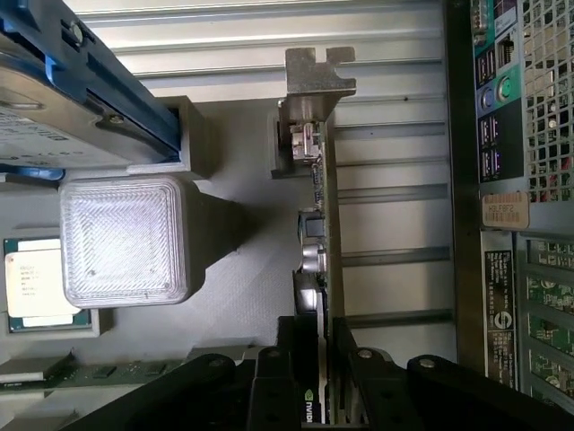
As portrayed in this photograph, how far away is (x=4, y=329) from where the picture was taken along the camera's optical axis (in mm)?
204

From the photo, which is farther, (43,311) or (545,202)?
(43,311)

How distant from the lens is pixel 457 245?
0.20 m

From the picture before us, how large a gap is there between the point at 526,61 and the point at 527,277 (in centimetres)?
11.1

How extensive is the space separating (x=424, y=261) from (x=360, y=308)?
0.05 m

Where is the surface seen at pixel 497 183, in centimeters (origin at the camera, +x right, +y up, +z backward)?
(11.0, 1.9, -18.4)

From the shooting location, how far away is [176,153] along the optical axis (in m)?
0.18

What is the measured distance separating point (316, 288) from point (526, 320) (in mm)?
133

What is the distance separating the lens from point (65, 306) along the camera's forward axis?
199 mm

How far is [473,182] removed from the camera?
0.658 ft

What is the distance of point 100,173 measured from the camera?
21.1 cm

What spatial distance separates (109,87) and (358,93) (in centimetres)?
15.3

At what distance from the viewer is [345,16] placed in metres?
0.22

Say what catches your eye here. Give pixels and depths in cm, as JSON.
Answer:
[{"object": "processor chip", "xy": [31, 279], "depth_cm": 19.8}, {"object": "gpu", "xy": [318, 225], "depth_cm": 14.8}, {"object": "memory stick", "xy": [73, 372], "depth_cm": 20.6}]

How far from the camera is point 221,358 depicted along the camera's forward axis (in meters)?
0.11

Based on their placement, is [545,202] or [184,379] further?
[545,202]

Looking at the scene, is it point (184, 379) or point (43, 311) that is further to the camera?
point (43, 311)

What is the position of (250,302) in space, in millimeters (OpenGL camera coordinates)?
(-22, -50, -215)
